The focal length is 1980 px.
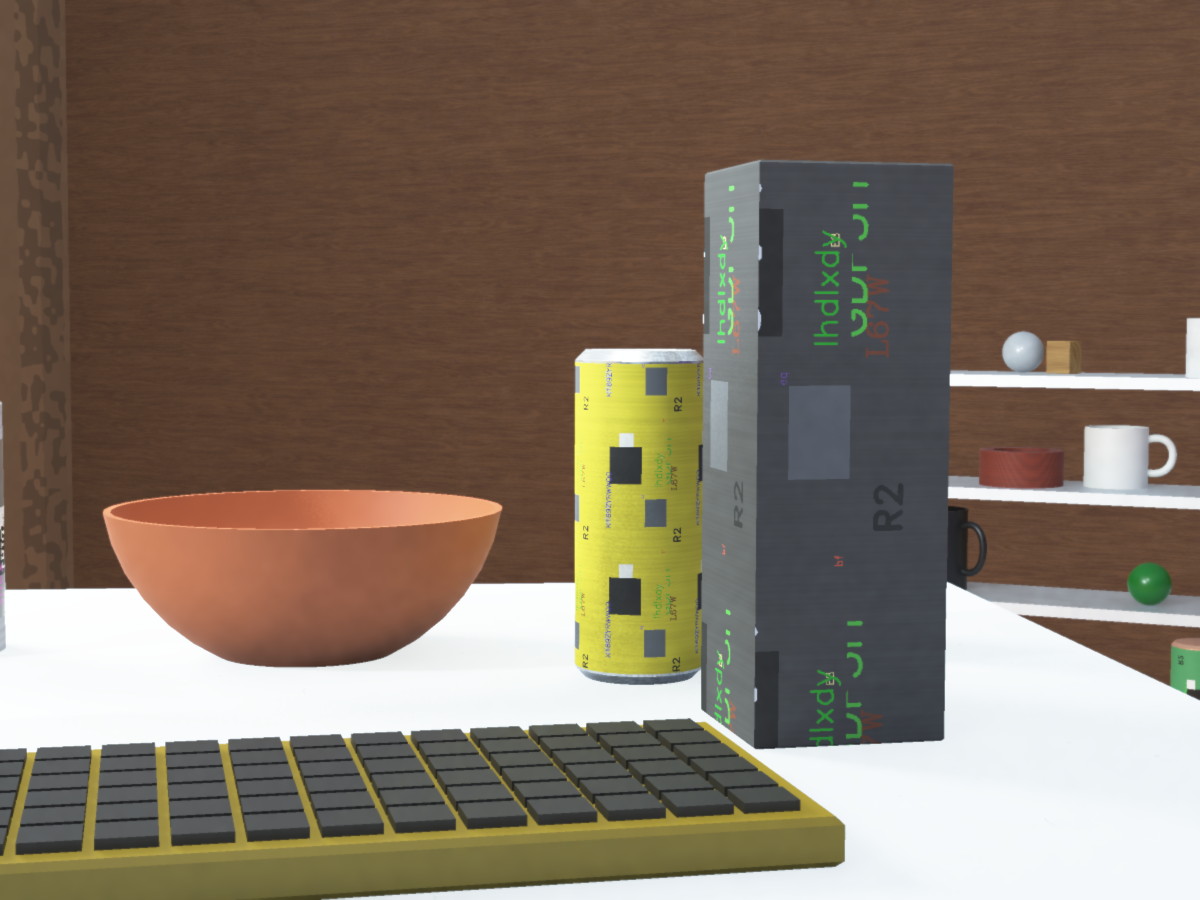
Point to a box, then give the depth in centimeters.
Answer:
[826, 451], 67.6 centimeters

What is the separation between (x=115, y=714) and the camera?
0.733m

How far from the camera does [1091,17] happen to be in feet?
13.433

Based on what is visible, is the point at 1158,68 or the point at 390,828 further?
the point at 1158,68

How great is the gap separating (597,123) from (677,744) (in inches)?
160.47

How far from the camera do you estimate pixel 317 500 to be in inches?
37.18

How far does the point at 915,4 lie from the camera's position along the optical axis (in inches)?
167.46

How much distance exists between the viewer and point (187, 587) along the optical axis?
798 mm

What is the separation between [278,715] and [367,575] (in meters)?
0.081

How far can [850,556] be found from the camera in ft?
2.231

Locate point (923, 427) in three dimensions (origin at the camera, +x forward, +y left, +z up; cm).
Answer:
(68.3, -11.2, 0.8)

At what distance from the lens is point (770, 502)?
0.672m

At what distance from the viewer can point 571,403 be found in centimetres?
467.1

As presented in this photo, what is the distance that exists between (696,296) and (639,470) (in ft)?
12.319

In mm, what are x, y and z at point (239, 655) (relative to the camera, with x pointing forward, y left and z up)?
(824, 150, -86)

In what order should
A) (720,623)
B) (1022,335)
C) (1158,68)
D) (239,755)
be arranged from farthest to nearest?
(1158,68) → (1022,335) → (720,623) → (239,755)

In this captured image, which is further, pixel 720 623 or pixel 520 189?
pixel 520 189

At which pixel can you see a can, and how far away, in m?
(638, 515), 0.785 m

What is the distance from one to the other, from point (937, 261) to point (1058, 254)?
3.593m
